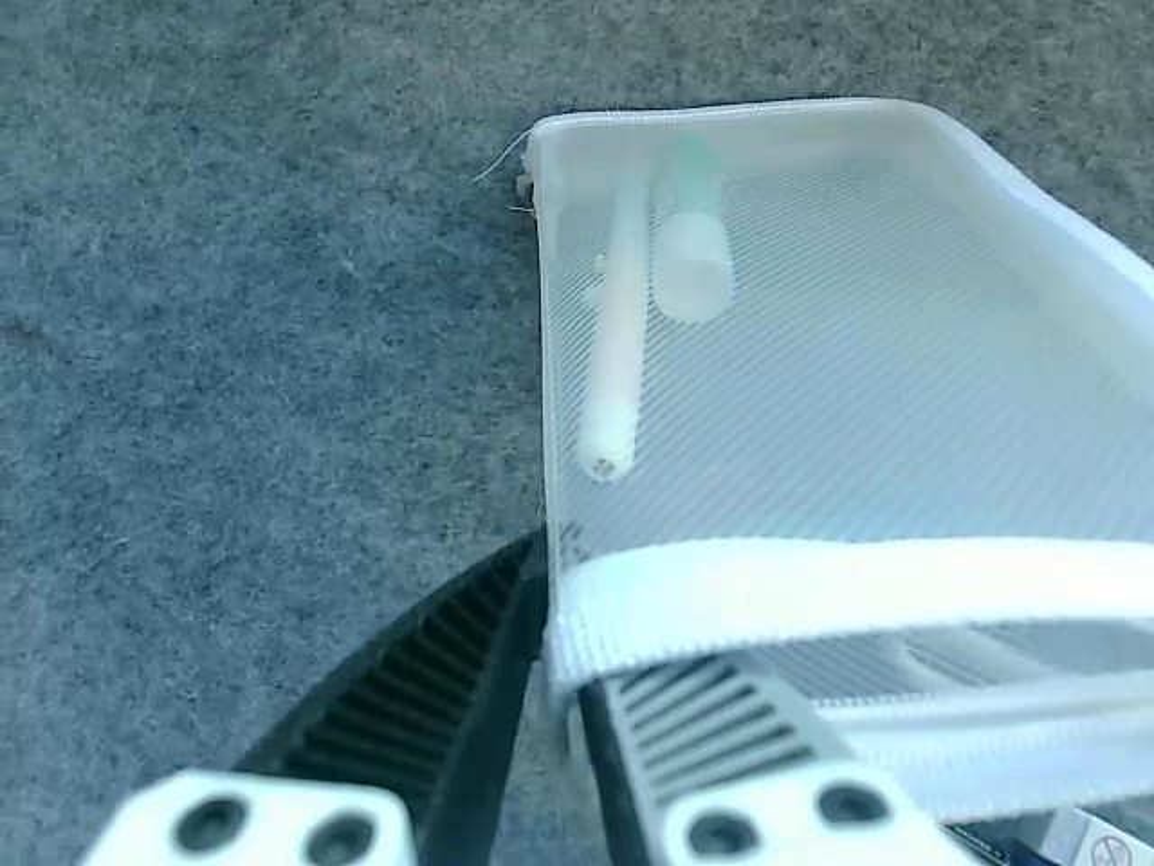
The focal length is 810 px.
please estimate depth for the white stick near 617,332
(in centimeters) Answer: Somewhere near 25.4 cm.
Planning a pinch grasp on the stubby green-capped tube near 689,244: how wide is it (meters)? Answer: I'd estimate 0.022 m.
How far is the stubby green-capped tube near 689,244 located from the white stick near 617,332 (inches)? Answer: 1.8 in
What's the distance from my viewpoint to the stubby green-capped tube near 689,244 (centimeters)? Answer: I'd say 27.3 cm.
